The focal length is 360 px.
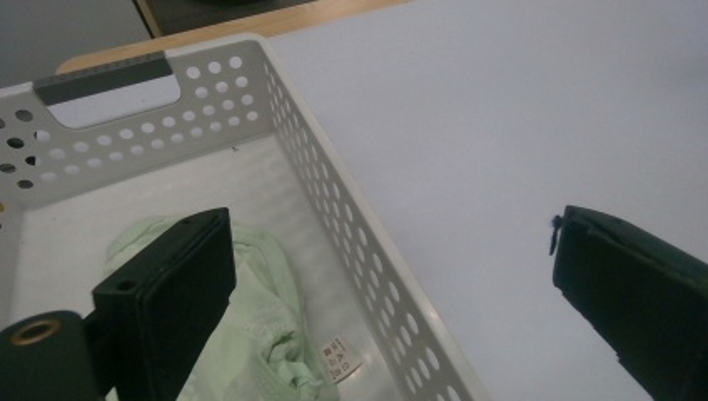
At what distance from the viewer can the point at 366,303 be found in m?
0.204

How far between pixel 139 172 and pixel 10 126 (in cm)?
7.7

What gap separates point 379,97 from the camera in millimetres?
336

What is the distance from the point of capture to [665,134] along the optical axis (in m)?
0.305

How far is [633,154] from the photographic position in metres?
0.292

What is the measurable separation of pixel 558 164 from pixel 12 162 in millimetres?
389

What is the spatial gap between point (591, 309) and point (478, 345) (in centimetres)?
14.0

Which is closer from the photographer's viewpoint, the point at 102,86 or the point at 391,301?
the point at 391,301

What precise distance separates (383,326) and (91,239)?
8.16 inches

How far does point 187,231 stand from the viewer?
0.078 meters

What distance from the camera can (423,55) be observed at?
1.231ft

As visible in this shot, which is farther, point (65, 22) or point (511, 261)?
point (65, 22)

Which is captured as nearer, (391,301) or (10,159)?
(391,301)

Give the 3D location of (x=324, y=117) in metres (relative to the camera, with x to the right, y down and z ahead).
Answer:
(-0.026, -0.073, 0.321)

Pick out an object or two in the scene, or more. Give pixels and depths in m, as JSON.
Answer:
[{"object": "cloth", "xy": [268, 309], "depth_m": 0.195}, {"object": "basket", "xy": [334, 192], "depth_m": 0.192}]

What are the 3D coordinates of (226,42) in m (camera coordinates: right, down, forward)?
(-0.087, -0.107, 0.245)

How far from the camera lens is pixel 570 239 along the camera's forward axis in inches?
3.30

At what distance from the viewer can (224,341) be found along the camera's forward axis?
18.9 centimetres
